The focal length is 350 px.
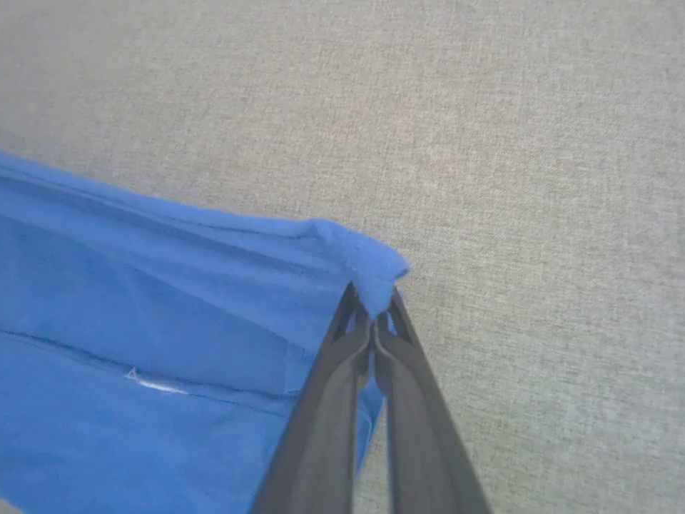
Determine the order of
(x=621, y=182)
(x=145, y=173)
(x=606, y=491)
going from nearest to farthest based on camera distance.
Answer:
(x=606, y=491) → (x=621, y=182) → (x=145, y=173)

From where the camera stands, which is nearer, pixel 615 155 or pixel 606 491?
pixel 606 491

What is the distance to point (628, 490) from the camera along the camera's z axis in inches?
4.64

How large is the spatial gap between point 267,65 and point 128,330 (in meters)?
0.165

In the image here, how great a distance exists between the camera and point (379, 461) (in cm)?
13.9

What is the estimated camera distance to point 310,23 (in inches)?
8.21

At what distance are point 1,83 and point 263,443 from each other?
324mm

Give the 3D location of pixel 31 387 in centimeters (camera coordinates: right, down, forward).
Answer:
(-16.1, 6.7, 18.2)

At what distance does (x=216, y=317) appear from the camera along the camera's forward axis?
172mm

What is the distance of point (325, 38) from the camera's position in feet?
0.665

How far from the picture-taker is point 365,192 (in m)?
0.169

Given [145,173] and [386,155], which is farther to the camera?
[145,173]

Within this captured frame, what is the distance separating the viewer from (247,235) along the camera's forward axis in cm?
16.4

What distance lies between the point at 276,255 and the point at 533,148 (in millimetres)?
127

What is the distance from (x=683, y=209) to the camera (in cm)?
13.5

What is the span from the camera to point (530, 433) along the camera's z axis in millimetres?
129

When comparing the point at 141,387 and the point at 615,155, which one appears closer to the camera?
the point at 615,155

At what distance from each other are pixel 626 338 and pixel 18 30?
46.2 centimetres

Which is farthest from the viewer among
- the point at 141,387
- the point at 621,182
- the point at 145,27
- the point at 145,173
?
the point at 145,27

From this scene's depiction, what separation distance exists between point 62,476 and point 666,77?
1.117 feet

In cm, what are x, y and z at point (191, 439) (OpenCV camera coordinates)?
(-6.7, 8.1, 15.7)

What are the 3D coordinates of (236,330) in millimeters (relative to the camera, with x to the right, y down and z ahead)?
(-50, 35, 167)

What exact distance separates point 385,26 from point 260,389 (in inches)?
7.98
